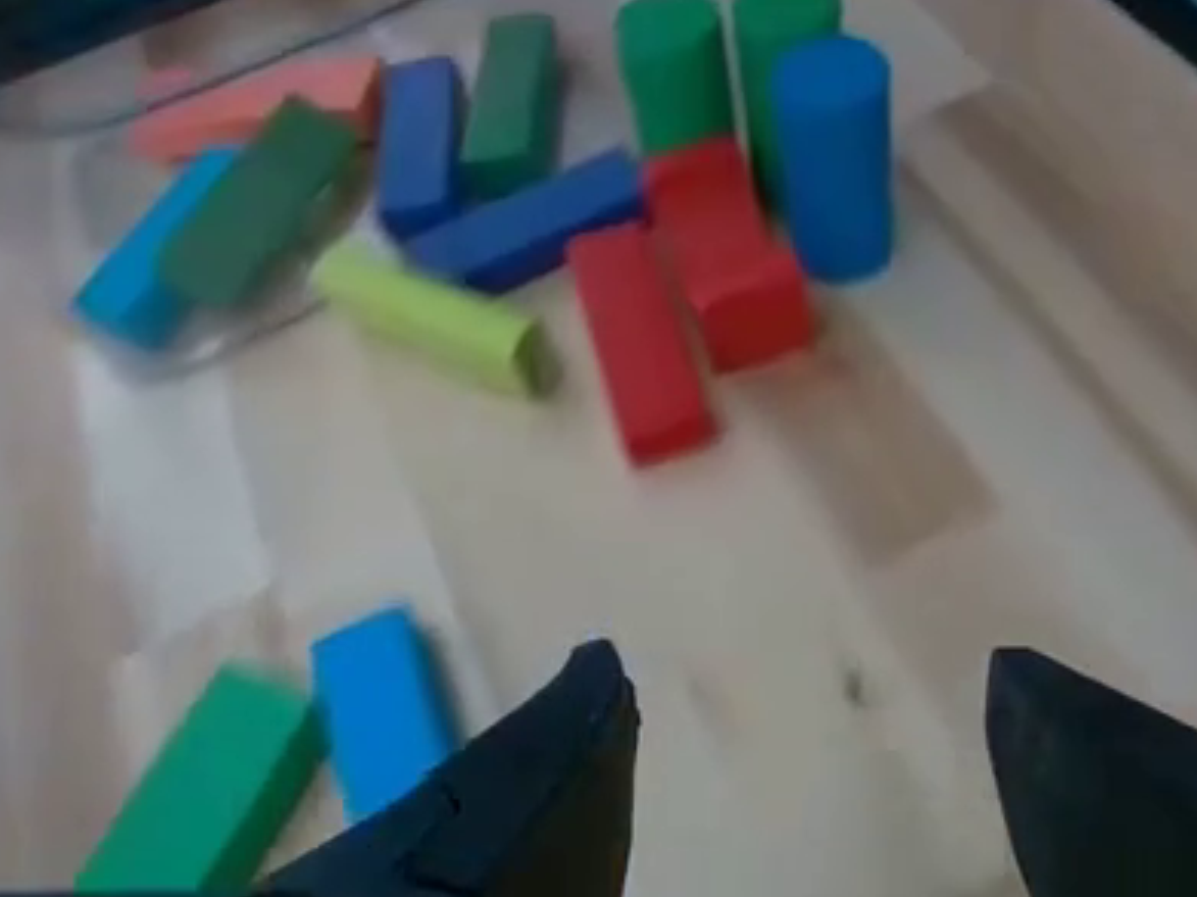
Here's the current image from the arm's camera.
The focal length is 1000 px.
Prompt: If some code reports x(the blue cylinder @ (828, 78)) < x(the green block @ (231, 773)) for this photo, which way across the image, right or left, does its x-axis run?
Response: left

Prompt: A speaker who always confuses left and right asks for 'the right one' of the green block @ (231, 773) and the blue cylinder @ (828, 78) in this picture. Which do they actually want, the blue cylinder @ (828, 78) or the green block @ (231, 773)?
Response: the green block

